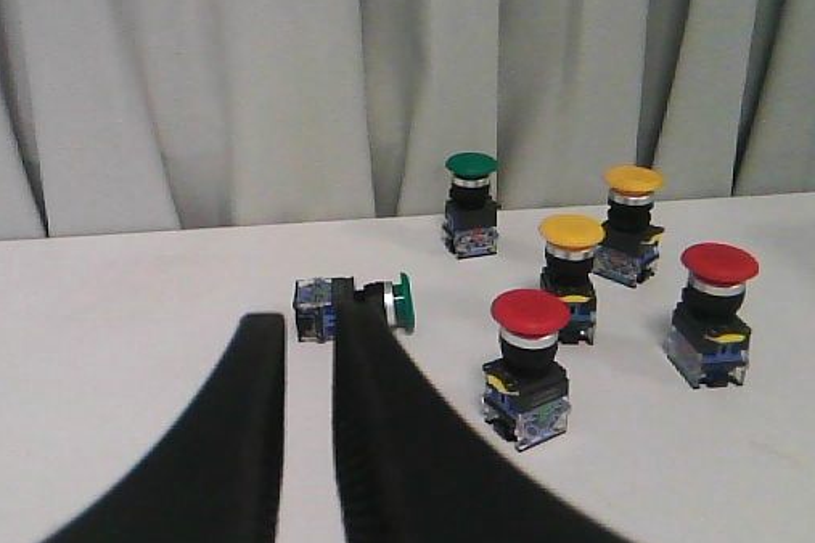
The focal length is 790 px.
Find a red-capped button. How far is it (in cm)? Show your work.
Location: (529, 312)
Endpoints: (492, 313), (568, 313)
Span in pixels = 568 - 492 = 76 px
Physical span: about 3.7 cm
Depth = focal length * physical span / span in pixels = 790 * 3.7 / 76 = 38.5 cm
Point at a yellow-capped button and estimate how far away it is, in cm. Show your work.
Location: (573, 232)
Endpoints: (540, 232), (603, 232)
Span in pixels = 603 - 540 = 63 px
Physical span: about 3.6 cm
Depth = focal length * physical span / span in pixels = 790 * 3.6 / 63 = 45.1 cm
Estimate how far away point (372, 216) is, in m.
0.691
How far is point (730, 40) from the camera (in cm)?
62.3
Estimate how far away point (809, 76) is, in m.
0.644
